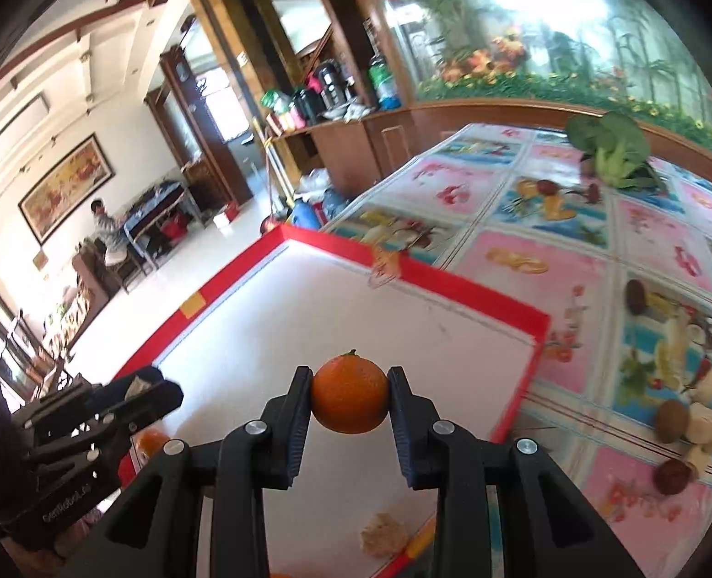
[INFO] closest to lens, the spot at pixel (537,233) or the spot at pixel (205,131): The spot at pixel (537,233).
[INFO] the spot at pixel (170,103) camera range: 2.85 m.
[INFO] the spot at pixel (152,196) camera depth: 3.02 m.
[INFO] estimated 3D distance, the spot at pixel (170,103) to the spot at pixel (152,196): 1.51 m.
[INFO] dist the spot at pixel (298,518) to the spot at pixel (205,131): 3.81 m.
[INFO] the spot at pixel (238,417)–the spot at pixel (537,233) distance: 0.29 m.
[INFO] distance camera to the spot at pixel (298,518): 0.11 m.
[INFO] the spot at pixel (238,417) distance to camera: 0.16 m.
